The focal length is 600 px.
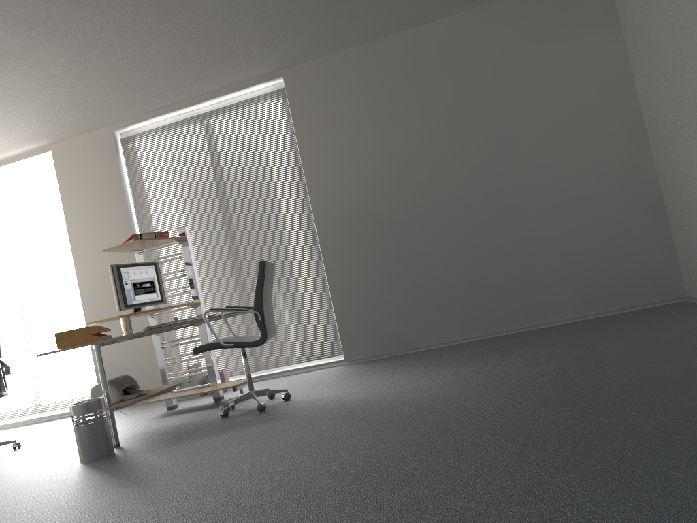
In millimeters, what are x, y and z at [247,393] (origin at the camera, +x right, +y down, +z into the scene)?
(-754, 988, 4504)

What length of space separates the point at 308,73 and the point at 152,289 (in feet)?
8.49

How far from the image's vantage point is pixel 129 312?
21.3 ft

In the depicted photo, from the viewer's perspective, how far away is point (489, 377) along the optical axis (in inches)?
145

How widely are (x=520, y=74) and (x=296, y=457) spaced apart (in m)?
4.15

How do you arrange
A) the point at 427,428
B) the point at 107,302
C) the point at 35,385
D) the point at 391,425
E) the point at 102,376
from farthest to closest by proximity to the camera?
the point at 35,385, the point at 107,302, the point at 102,376, the point at 391,425, the point at 427,428

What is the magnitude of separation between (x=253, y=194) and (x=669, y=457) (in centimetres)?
495

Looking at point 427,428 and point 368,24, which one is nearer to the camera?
point 427,428

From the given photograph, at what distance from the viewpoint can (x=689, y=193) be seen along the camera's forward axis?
4.50 metres

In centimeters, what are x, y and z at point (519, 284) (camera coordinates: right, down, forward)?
(156, 21, 549)

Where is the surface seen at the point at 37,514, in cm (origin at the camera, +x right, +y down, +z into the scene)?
(-144, 117, 280)

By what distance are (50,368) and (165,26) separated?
4.31m

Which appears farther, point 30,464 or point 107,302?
point 107,302

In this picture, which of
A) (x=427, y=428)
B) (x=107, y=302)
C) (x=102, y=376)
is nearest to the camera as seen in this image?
(x=427, y=428)

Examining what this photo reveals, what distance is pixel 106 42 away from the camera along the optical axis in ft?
15.4

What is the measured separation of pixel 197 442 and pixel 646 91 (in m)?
4.40

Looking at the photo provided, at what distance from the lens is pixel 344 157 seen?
589 centimetres

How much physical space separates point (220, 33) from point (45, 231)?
3.49 metres

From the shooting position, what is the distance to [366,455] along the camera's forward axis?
258cm

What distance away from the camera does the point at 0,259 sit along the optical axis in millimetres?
7004

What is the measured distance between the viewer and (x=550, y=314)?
543 centimetres

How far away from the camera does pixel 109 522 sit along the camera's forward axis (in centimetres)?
242
